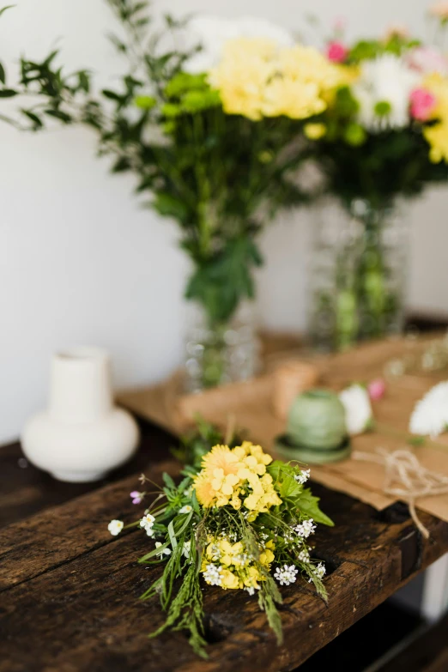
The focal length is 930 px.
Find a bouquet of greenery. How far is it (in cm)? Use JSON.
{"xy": [228, 534], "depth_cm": 73.0}
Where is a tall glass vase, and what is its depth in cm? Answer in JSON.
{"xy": [357, 273], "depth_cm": 126.2}
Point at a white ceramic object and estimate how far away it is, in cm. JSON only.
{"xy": [80, 421], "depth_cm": 90.7}
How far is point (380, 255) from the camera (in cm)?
125.4
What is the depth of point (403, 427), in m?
1.012
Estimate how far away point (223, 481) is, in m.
0.728
